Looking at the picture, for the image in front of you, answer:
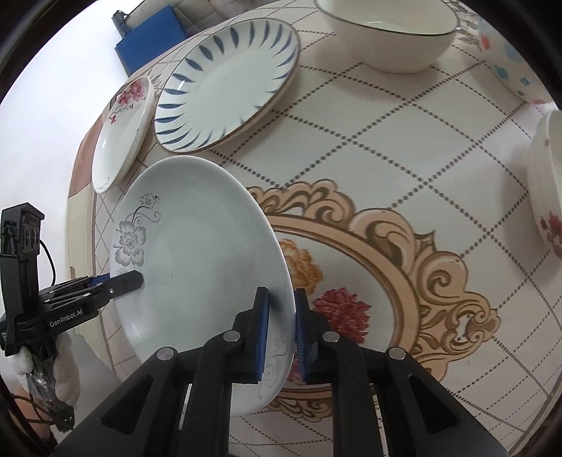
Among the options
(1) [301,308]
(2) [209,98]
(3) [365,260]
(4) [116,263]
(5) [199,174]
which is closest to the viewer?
(1) [301,308]

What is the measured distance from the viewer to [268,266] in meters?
0.105

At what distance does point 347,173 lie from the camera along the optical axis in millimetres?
141

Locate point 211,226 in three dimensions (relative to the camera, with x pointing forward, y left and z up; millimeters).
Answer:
(129, 41, 8)

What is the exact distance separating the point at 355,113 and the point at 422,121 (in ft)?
0.170

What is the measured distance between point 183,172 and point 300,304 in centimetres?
10.0

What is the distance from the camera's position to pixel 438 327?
11.3 cm

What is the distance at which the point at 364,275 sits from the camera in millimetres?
137

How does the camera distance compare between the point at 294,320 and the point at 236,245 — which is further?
the point at 236,245

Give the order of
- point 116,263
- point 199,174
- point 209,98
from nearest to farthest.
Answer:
point 199,174
point 116,263
point 209,98

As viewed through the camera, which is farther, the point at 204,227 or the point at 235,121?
the point at 235,121

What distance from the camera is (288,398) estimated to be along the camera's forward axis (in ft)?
0.519

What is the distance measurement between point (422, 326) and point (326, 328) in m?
0.094

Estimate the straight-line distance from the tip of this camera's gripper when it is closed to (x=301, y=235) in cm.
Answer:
4.9

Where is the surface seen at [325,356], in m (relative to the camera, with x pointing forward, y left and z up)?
(0.068, -0.017, -0.042)

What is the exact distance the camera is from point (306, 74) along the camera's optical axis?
5.95 inches

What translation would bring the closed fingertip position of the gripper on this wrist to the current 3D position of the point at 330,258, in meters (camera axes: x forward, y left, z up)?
(0.018, -0.035, 0.023)

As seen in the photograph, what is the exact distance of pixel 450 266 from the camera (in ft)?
0.368

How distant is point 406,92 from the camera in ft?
0.389

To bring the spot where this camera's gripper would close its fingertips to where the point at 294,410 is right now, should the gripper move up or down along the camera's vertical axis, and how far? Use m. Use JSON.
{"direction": "down", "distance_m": 0.123}

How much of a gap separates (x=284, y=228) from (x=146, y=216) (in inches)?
4.26

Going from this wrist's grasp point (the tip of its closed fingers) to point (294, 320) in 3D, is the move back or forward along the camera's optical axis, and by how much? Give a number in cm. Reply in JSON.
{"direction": "back", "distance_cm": 3.6}

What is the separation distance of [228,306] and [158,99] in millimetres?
247

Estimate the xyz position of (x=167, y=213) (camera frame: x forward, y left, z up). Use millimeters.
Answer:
(139, 79, 18)

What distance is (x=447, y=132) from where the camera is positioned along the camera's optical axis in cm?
10.8

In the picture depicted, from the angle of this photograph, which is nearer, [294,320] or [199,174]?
[294,320]

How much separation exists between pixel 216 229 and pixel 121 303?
14.2cm
